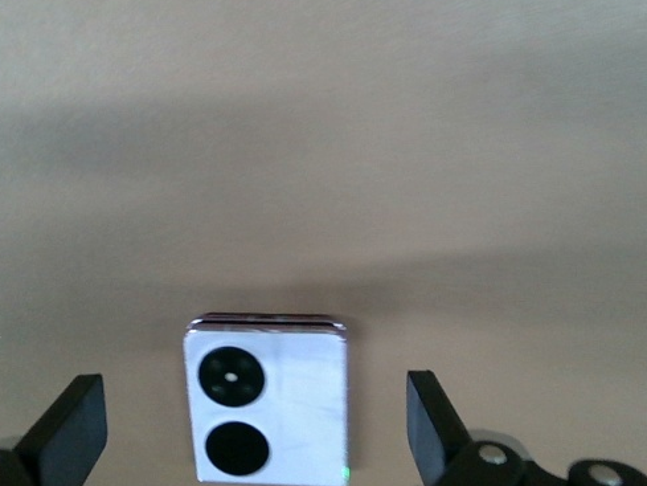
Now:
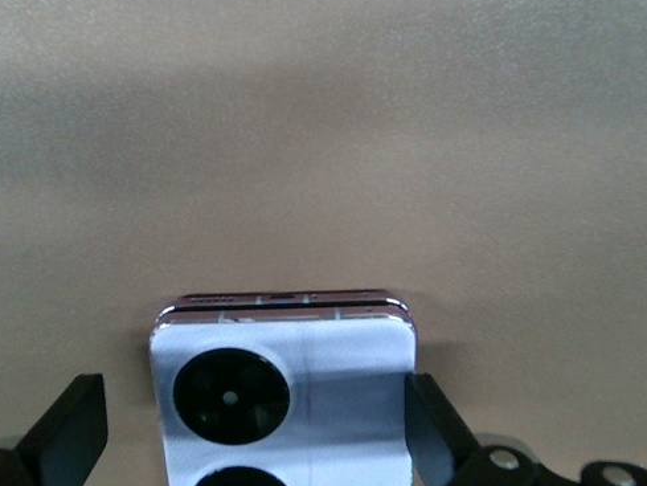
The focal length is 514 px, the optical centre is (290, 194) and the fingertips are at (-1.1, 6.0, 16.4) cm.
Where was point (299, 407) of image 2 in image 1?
[273, 386]
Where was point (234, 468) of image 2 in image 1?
[233, 422]
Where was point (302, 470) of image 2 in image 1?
[275, 427]
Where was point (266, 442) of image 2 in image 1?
[253, 408]
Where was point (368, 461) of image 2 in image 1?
[316, 423]
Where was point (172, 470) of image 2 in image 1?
[195, 422]
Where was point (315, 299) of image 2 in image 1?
[285, 319]
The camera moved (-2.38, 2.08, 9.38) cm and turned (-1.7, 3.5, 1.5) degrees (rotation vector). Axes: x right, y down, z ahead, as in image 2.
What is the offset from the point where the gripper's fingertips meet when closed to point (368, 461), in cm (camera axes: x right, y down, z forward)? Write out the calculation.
Same point in image 1: (316, 423)
Lens distortion: small
Corrected for the turn = (316, 423) rotated by (1.7, -3.5, -1.5) degrees = (290, 404)
Disparity in x = 290 - 368 = -78 px
Pixels from centre = 290 - 290 = 0 px
Depth = (focal length * move right - pixels from centre * move ahead) / disparity = (514 * (-2.38) - 0 * 9.38) / (-78) = (-1223.32 - 0) / (-78) = -1223.32 / (-78) = 15.7 cm
Right of the camera = (x - centre x) * depth / focal length = (368 - 290) * 15.7 / 514 = 2.4 cm
Down from the camera = (y - centre y) * depth / focal length = (461 - 194) * 15.7 / 514 = 8.2 cm
From the fingertips = (right, down, depth) - fingertips = (2.4, 8.2, 15.7) - (-1.1, 6.0, 16.4) = (3.5, 2.2, -0.7) cm
Between the fingers? no
